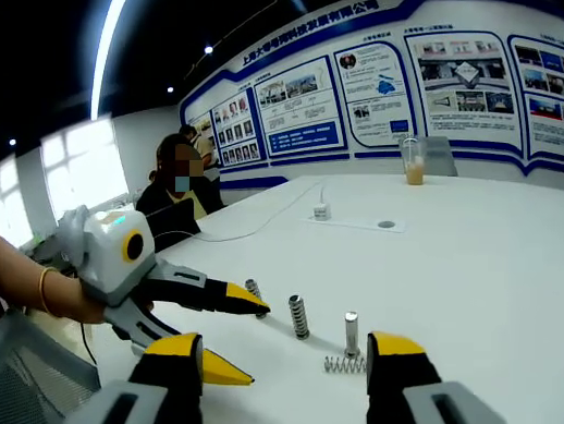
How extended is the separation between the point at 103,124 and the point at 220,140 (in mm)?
2662

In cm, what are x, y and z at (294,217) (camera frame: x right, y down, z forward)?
(3.6, 1.5, 65.5)

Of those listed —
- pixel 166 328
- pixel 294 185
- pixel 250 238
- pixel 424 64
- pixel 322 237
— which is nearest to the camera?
pixel 166 328

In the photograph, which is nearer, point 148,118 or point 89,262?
point 89,262

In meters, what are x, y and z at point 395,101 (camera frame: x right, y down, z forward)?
(1.036, -1.035, 1.752)

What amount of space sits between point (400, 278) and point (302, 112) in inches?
99.47

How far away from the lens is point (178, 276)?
8.05 inches

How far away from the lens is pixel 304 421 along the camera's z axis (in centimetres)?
13.4

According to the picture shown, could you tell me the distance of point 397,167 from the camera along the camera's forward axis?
6.566ft

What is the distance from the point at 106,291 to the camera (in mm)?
129

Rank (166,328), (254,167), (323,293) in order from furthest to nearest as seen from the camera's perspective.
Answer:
1. (254,167)
2. (323,293)
3. (166,328)

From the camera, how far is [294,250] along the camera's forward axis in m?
0.462

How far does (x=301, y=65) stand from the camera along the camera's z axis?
2230 millimetres

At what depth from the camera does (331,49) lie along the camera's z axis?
1.918 m

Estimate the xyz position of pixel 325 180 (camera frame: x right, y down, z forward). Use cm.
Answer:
(21.2, -15.8, 111.4)

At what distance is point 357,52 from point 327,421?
2.495 metres

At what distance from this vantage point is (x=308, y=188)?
3.254 feet

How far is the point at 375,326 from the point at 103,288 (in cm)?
27.4

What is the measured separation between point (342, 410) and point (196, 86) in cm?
469.2

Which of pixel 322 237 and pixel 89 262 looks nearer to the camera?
pixel 89 262

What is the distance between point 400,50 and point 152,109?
186.24 inches

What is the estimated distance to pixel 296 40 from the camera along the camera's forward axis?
2.115 m
